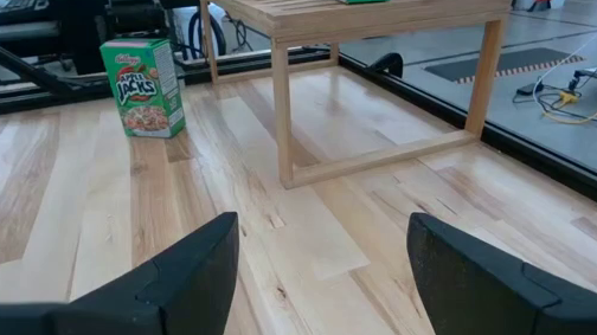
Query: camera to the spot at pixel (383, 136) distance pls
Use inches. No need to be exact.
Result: Approximately 20 inches.
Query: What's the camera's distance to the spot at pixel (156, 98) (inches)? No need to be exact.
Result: Estimated at 19 inches.
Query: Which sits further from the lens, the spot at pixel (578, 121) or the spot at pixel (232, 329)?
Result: The spot at pixel (578, 121) lies farther out.
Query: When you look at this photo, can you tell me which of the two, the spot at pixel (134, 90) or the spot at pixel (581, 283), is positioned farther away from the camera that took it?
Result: The spot at pixel (134, 90).
